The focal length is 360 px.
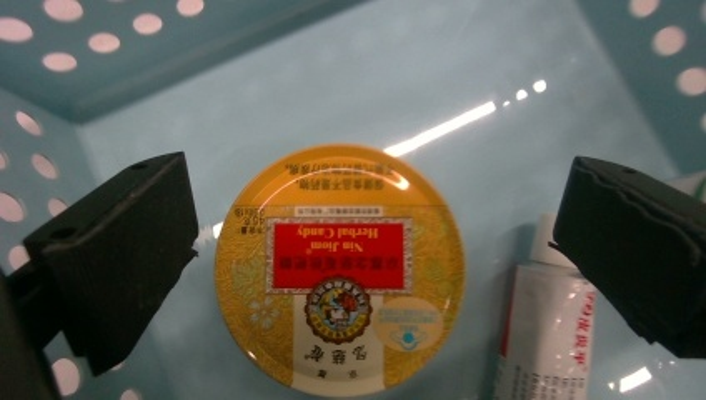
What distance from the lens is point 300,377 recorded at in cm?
9.7

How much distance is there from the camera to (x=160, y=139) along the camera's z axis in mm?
131

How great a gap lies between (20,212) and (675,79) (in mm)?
197

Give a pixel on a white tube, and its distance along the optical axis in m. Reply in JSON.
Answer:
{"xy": [545, 332], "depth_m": 0.105}

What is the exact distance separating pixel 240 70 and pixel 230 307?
0.09 meters

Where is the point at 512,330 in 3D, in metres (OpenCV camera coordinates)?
(0.050, 0.041, 0.112)

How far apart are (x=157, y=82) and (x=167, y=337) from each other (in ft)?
0.29

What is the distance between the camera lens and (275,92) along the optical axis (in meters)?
0.13

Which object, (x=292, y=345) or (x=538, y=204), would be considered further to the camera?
(x=538, y=204)

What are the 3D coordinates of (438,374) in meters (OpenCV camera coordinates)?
(0.029, 0.058, 0.121)

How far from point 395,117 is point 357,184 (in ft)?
0.14

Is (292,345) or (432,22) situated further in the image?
(432,22)

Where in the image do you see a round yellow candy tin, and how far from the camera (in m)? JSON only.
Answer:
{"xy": [338, 267], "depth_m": 0.099}

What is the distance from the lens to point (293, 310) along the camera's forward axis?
98mm

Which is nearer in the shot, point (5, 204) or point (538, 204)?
point (5, 204)

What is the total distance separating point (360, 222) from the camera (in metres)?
0.10

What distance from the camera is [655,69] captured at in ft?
0.39

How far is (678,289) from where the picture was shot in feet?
0.18

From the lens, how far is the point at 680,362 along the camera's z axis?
0.397 feet
